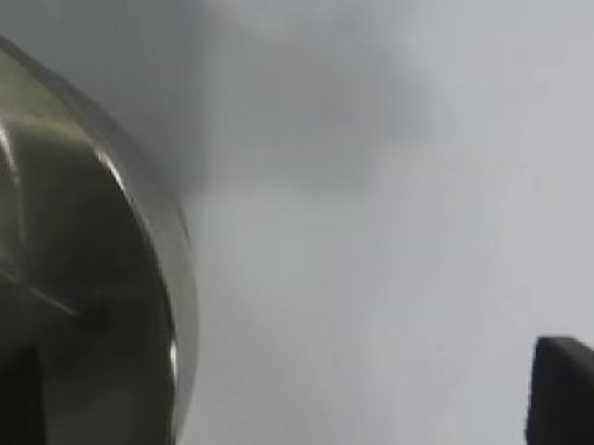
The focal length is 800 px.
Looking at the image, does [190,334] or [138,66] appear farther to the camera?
[138,66]

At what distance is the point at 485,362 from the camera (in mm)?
297

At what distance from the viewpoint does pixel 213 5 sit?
0.311 metres

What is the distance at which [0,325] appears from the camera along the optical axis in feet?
1.057

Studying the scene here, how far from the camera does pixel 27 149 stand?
31.3 cm

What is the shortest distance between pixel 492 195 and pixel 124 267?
0.142 meters

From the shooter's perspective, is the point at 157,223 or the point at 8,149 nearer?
the point at 157,223

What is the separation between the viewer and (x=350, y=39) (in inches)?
11.87

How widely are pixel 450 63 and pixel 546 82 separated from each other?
3.4cm

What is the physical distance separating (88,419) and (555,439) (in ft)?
0.744

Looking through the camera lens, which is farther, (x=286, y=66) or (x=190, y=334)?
(x=286, y=66)

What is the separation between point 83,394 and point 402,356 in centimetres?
12.2

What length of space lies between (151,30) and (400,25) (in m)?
0.098

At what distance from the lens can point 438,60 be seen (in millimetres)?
296

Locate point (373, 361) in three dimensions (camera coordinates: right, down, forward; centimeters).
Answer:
(2.9, 5.2, 30.5)

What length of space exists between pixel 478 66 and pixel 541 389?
0.638 ft

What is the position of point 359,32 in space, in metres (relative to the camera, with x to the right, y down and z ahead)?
(0.023, -0.072, 0.301)

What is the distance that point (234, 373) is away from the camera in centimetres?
31.5

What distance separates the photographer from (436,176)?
29.7 cm

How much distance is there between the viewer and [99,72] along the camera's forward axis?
0.320m

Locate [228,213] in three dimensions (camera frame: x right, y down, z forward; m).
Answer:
(-0.027, -0.003, 0.313)
